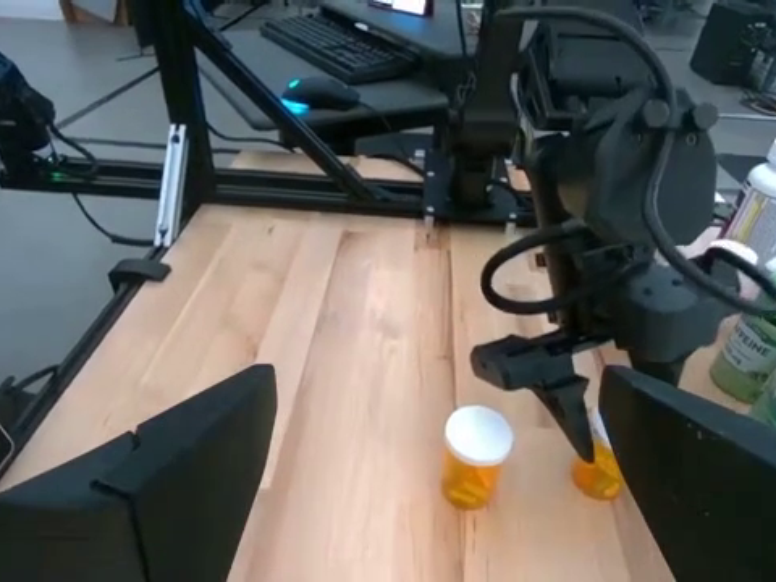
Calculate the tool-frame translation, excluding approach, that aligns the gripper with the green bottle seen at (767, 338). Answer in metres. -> 0.261 right / 0.109 down
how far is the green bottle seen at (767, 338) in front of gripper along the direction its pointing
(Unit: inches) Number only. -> 9.9
